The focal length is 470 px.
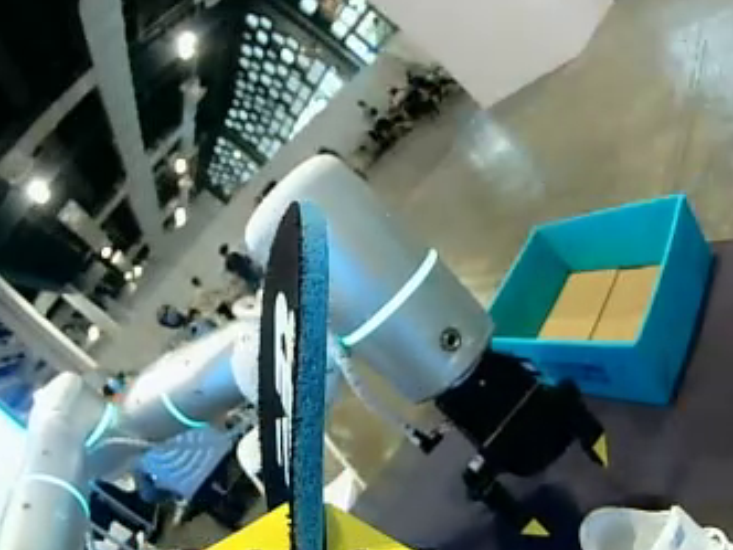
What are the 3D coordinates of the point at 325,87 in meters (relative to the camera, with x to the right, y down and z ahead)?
(-0.615, -3.196, 7.419)

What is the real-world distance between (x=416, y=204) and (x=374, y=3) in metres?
2.902

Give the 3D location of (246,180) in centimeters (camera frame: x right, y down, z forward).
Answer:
(-201.9, -166.3, 768.6)

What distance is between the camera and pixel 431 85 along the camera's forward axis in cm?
691.0

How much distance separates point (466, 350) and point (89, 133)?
7.556 metres

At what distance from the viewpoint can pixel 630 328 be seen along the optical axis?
2.333 feet

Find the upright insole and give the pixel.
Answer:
[301,325]

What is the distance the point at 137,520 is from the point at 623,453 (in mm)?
5118

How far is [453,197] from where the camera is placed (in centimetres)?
490.1

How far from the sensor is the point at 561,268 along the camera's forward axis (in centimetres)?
94.8

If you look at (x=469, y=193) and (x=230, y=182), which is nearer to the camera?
(x=469, y=193)

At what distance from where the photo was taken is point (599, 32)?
189.77 inches

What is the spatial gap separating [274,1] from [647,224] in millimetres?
7679

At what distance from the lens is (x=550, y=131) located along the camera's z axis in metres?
3.999

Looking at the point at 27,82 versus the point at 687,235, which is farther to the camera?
the point at 27,82

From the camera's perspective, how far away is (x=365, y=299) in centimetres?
31.2

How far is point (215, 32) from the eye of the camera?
7089 mm

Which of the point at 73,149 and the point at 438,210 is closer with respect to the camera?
the point at 438,210
